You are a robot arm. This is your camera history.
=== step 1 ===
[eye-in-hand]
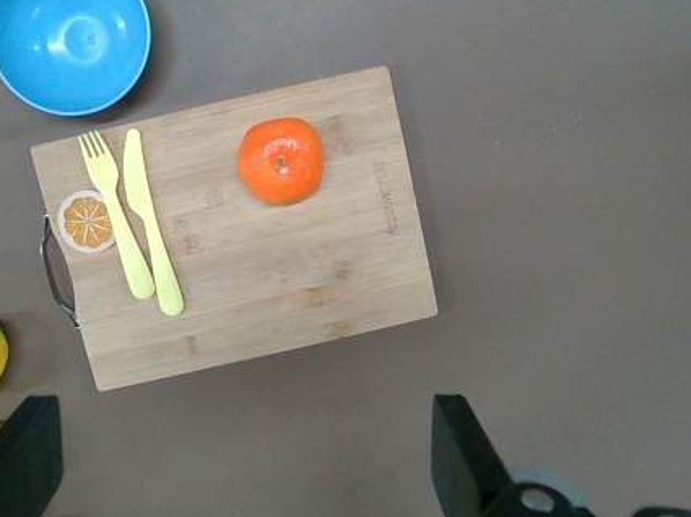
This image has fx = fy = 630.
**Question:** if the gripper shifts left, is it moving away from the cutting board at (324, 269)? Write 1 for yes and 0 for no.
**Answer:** 1

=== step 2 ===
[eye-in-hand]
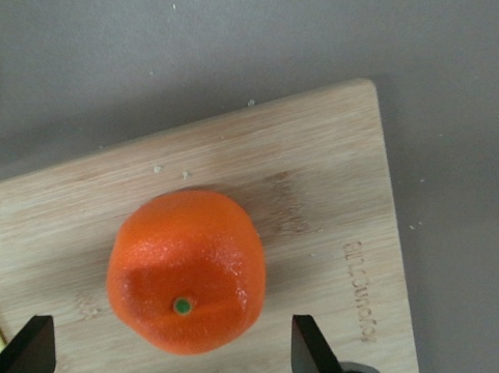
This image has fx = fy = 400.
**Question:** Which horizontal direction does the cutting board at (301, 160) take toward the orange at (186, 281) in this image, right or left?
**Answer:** left

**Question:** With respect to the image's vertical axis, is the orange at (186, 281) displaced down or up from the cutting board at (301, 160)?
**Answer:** down

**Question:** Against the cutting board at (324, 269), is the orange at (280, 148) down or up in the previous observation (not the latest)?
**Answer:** up

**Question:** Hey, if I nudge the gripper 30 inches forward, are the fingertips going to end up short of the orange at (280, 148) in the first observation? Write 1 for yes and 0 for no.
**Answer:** 0

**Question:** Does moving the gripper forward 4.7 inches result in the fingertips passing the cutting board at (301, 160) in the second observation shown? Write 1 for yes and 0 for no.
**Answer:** 1

